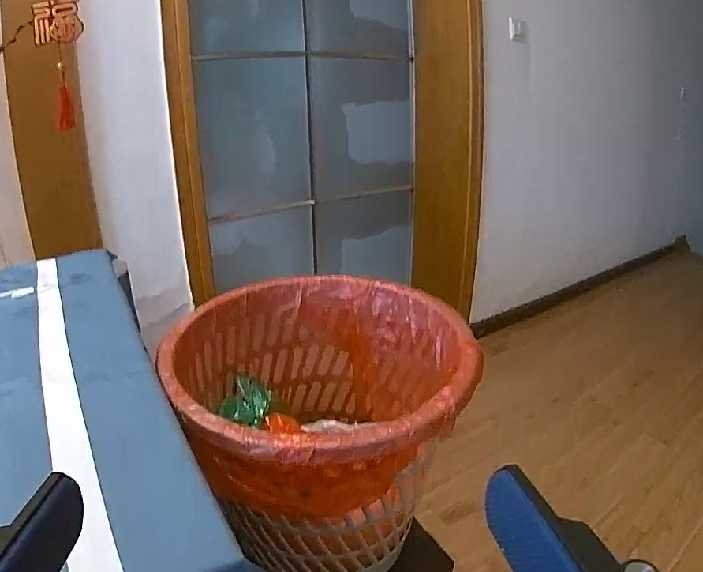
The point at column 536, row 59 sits 1.66 meters from the camera.
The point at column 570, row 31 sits 1.74 meters from the camera.
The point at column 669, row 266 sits 2.93 meters from the camera.
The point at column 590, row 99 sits 1.95 meters from the camera.
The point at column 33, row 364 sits 0.36 meters from the camera.
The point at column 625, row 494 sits 1.13 meters from the camera.
